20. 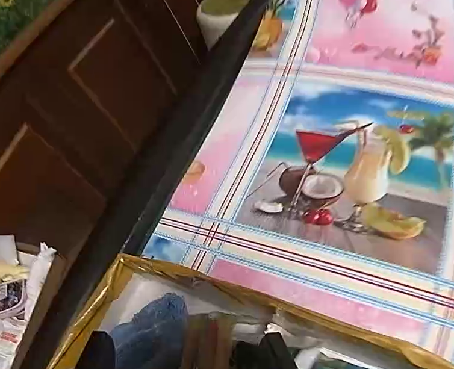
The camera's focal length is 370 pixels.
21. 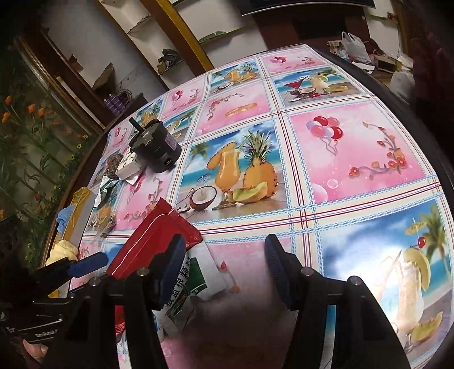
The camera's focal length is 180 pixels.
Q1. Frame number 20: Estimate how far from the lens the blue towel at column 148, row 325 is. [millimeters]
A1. The blue towel at column 148, row 325 sits about 161 mm away.

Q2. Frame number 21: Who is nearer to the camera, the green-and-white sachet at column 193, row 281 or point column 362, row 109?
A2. The nearer one is the green-and-white sachet at column 193, row 281.

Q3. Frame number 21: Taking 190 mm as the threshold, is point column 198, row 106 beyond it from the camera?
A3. Yes.

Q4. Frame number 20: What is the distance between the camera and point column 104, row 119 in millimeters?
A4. It's roughly 1023 mm from the lens.

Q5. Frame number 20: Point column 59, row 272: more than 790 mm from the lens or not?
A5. No.

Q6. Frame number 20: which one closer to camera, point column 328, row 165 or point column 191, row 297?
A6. It's point column 191, row 297.

